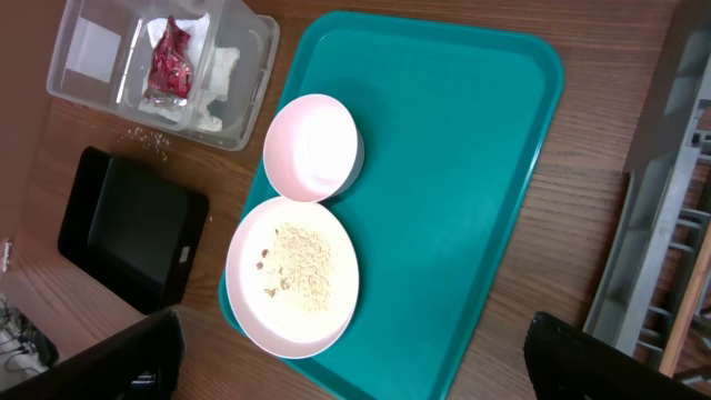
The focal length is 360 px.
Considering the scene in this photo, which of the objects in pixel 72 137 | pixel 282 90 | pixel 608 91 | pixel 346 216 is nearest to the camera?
pixel 608 91

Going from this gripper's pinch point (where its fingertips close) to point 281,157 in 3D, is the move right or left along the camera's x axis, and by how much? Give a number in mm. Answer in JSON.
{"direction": "left", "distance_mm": 82}

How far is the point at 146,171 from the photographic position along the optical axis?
1.885 ft

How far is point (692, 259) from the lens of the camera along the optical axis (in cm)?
26.7

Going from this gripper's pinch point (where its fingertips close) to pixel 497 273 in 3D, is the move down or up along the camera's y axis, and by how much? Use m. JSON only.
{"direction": "down", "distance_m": 0.037}

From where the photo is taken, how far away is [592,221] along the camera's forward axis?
314mm

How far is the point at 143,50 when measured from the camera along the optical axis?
0.59m

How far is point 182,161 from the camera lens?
544mm

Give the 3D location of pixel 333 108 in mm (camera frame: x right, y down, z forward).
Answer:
(-20, -96, 384)

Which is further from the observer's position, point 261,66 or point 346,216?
point 261,66

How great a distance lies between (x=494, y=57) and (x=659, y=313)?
10.39 inches

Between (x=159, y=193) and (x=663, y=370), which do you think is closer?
(x=663, y=370)

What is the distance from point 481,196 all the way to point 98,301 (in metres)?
0.63

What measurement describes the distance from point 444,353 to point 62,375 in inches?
13.71

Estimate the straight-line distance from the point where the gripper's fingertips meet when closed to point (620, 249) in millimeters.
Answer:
262

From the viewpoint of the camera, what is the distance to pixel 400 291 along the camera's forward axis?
1.245 ft

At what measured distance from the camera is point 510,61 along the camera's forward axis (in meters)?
0.35

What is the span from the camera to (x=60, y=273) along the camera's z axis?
65.4cm

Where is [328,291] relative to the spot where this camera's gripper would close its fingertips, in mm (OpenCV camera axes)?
(-27, 70, 312)

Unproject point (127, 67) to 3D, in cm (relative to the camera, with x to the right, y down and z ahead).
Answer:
(-38.3, -22.3, 60.7)

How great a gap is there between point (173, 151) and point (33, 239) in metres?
0.41

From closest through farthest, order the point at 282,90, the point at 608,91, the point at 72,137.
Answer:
the point at 608,91
the point at 282,90
the point at 72,137

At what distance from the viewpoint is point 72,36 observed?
551mm

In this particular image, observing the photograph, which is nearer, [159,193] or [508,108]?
[508,108]

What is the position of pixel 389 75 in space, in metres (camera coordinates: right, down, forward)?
(0.042, -0.140, 0.408)

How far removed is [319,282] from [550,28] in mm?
353

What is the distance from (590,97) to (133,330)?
0.38m
